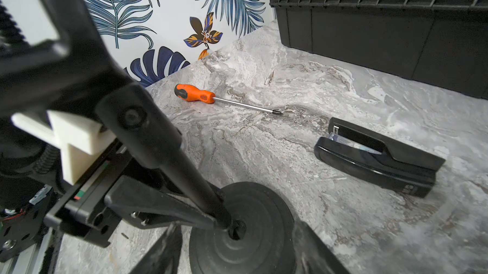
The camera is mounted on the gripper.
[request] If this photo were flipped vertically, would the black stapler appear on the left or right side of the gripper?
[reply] right
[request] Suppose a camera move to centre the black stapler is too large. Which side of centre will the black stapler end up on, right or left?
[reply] left
